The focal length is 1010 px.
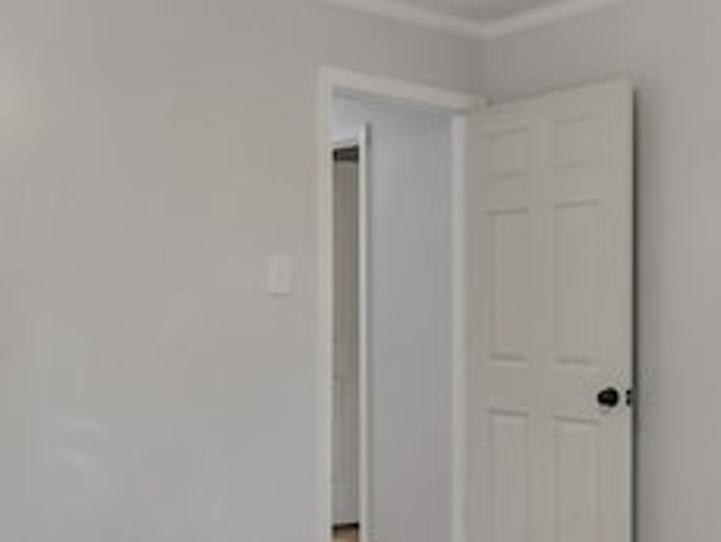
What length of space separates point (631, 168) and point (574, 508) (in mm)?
1230

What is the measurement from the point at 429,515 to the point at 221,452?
1.47 meters

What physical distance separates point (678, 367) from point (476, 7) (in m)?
1.54

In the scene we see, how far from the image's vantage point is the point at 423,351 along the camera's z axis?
4.49 m

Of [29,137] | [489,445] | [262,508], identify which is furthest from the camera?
[489,445]

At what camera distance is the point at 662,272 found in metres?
3.59

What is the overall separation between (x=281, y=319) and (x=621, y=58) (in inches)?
60.9

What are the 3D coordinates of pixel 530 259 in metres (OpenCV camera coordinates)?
(0.63, -0.04, 3.85)

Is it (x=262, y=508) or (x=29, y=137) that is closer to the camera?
(x=29, y=137)

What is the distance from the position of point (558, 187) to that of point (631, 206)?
0.29 m

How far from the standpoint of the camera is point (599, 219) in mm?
3630

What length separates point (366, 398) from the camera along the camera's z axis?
4798 millimetres

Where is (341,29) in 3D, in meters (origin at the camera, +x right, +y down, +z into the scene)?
(-0.07, -0.87, 3.70)

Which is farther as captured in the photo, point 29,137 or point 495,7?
point 495,7

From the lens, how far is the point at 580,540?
3658 mm

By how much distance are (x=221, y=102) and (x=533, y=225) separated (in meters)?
1.28

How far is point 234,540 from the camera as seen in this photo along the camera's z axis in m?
3.30

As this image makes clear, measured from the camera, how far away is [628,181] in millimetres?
3563

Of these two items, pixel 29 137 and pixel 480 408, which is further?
pixel 480 408

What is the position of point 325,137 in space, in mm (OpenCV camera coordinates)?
(-128, -469, 3594)

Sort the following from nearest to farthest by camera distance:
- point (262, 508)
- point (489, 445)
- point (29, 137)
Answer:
point (29, 137)
point (262, 508)
point (489, 445)

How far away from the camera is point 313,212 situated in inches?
140

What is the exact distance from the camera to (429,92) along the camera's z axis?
13.0 feet
